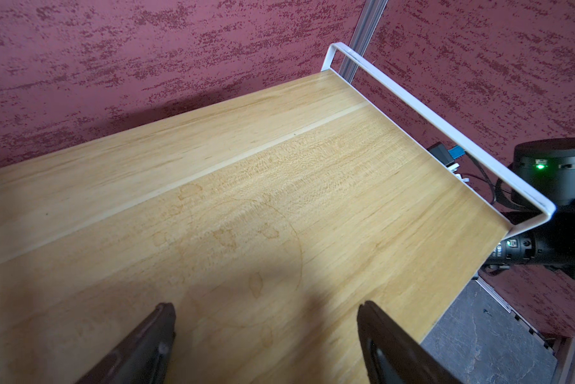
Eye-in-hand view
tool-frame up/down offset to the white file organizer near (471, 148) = Up by 0.04 m
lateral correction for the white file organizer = Right
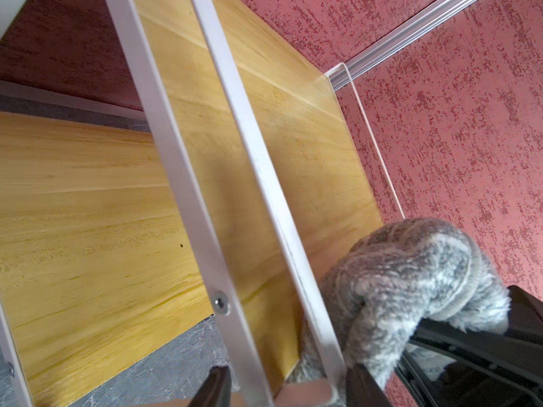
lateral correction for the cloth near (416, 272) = Right
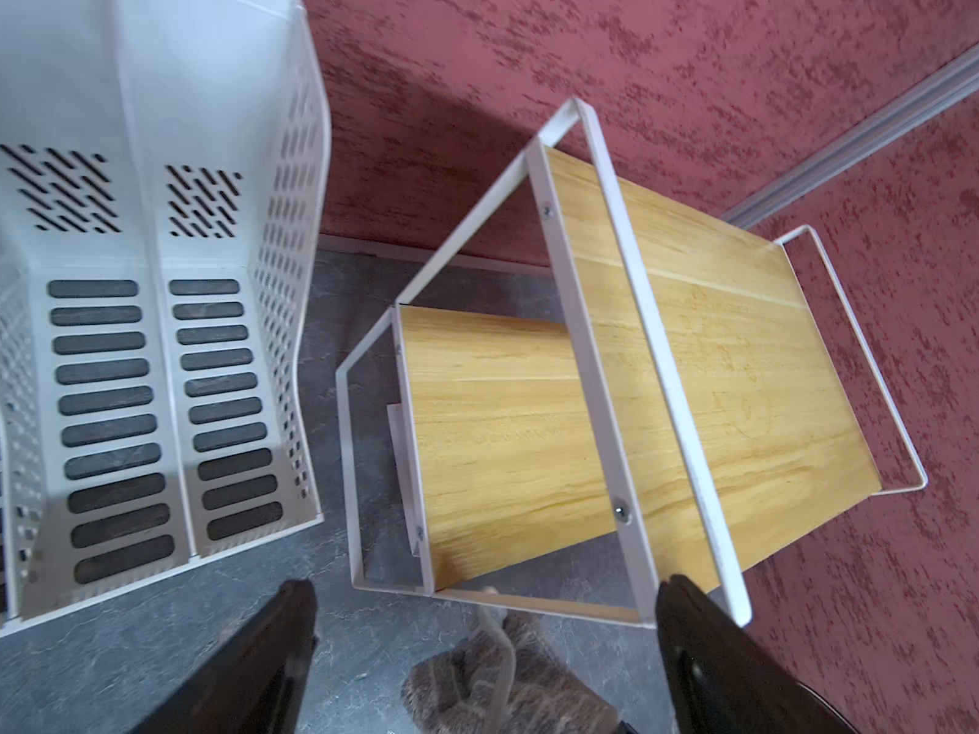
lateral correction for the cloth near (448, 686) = Left
